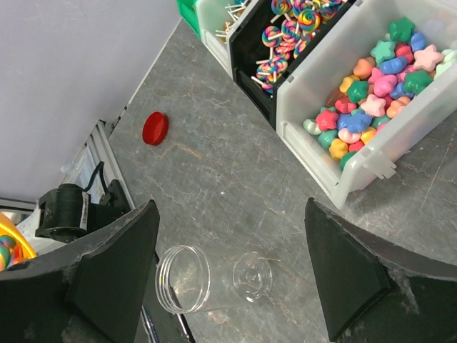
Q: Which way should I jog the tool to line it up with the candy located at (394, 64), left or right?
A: right
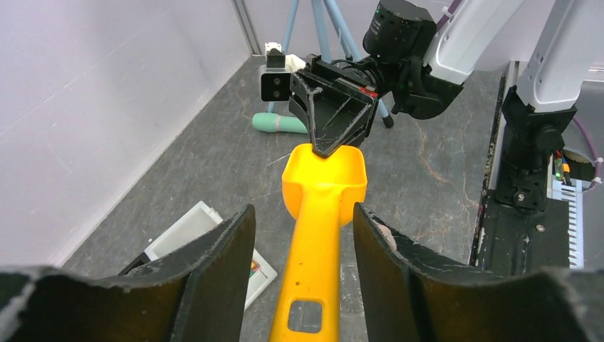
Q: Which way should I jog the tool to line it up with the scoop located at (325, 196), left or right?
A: right
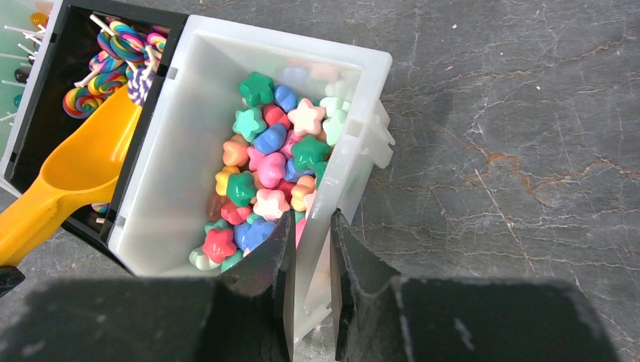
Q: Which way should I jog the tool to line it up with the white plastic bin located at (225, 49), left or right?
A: left
